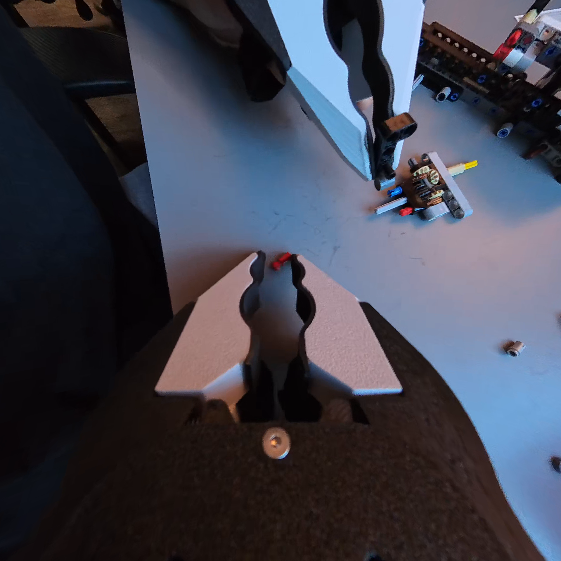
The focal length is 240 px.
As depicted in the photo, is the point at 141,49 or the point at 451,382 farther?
the point at 141,49

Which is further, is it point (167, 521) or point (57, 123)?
point (57, 123)

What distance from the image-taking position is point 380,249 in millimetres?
161

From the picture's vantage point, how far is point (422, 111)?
0.19 metres

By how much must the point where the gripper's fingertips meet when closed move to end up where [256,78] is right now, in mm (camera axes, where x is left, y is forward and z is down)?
(13, -14, -104)

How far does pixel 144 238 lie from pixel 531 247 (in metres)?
0.34

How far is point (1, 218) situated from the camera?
13.2 cm

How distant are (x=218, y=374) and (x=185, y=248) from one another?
109mm

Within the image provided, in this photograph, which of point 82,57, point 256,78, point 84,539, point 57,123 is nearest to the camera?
point 84,539

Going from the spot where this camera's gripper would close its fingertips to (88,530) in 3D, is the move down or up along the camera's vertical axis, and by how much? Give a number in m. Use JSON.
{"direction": "down", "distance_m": 0.056}

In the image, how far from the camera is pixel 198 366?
7.0cm

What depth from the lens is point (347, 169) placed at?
0.577ft

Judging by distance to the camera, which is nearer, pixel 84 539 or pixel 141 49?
pixel 84 539

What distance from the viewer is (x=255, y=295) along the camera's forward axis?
105mm

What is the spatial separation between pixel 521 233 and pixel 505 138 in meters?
0.08

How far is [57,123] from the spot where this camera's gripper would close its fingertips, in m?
0.20

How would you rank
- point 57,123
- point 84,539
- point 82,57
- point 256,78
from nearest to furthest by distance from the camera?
point 84,539 → point 256,78 → point 57,123 → point 82,57

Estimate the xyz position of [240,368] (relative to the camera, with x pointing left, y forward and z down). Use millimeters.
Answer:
(12, 69, 26)

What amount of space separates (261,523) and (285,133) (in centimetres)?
21.0

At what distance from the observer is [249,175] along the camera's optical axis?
17.0 cm

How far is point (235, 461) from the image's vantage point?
4.7 cm

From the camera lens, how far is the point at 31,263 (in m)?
0.14

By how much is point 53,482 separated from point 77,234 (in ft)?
0.62

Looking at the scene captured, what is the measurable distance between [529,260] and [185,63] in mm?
301

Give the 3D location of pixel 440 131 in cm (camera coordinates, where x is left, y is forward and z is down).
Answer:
(-12.8, 18.9, -12.0)

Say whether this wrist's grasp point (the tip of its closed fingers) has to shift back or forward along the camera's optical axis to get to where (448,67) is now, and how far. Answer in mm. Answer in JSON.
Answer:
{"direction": "forward", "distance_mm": 39}

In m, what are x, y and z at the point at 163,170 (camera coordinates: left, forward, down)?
(0.083, 0.168, -0.078)
